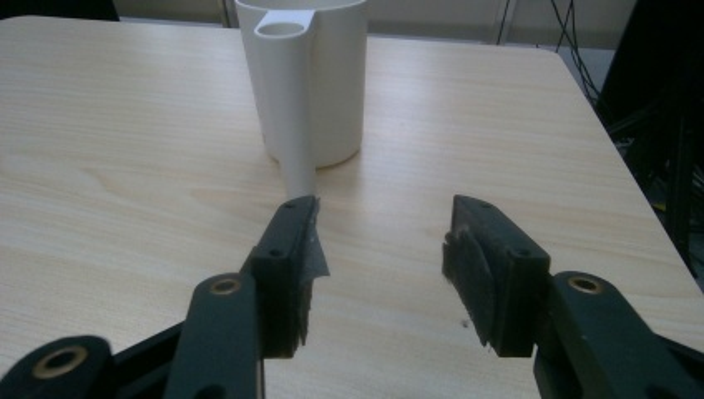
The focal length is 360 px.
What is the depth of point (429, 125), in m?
0.276
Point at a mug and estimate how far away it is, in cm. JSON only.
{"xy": [304, 35], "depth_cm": 15.2}
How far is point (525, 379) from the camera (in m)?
0.135
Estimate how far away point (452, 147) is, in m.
0.253
